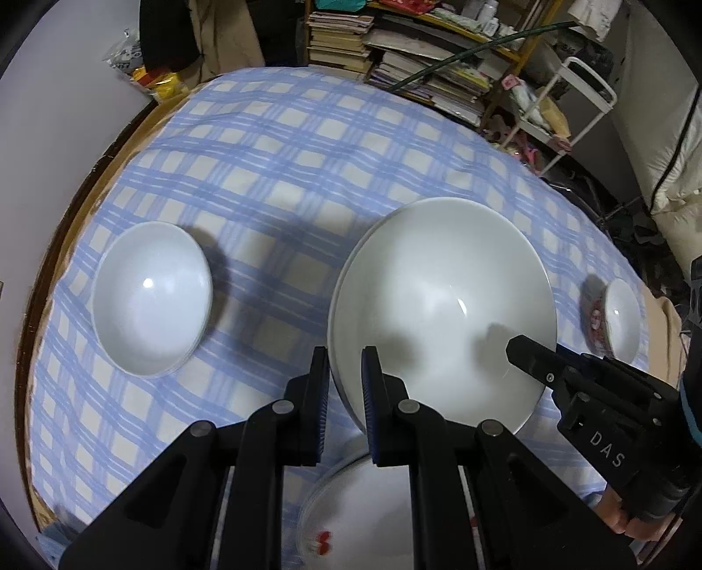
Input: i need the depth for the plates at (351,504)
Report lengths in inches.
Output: I'd estimate 6 in.
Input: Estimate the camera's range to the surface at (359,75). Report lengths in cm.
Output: The surface at (359,75) sits about 71 cm away.
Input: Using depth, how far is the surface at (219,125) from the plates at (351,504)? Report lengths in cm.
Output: About 40 cm apart.
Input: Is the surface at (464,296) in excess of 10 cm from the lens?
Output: yes
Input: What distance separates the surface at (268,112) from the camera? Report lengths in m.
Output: Looks like 0.26 m.
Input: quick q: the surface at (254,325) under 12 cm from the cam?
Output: no
